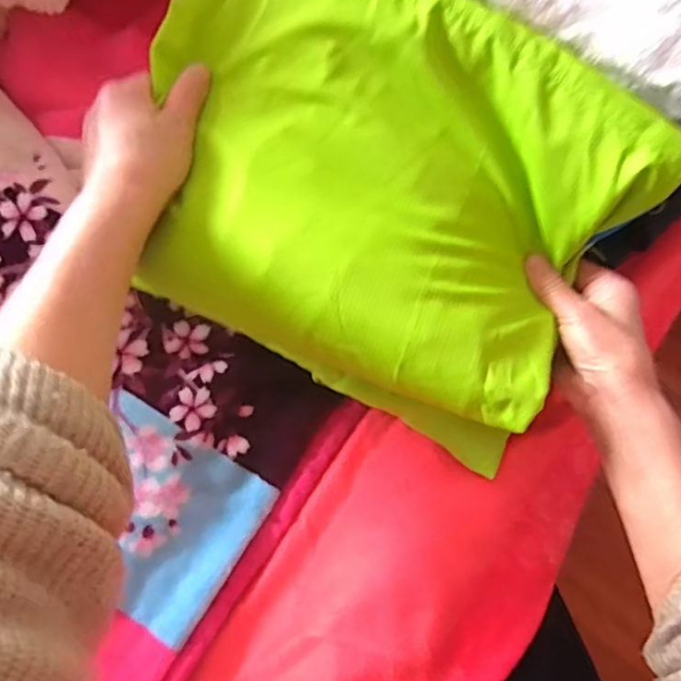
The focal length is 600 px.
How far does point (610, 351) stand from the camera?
1.176 ft

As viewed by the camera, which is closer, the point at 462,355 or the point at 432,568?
the point at 462,355

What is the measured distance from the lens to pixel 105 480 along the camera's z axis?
246 mm

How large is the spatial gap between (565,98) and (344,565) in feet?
1.103

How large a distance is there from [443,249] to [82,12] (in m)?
0.378

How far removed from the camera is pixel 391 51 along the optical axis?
366 millimetres

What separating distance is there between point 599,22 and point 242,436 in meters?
0.360

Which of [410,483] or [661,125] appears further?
[410,483]

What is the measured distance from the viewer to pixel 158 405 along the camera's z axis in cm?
42.9

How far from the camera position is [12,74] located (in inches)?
19.74

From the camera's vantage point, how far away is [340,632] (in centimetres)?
39.7

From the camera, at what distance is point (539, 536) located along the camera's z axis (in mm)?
436

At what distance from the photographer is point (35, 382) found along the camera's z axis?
243 mm

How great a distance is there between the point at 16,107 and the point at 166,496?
0.333 metres

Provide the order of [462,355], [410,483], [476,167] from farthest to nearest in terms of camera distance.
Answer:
[410,483], [476,167], [462,355]

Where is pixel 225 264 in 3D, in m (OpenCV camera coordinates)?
(-0.066, -0.044, 0.349)

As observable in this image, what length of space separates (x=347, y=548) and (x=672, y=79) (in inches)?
14.40

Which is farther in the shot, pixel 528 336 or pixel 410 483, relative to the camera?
pixel 410 483

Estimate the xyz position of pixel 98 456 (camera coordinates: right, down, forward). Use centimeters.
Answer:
(-9.8, 4.7, 25.0)

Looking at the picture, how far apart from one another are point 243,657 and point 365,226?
305mm

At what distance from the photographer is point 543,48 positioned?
35.6 cm

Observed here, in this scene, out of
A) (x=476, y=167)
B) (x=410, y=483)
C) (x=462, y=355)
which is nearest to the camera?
(x=462, y=355)

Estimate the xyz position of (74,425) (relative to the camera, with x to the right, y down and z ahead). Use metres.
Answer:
(-0.106, 0.034, 0.245)
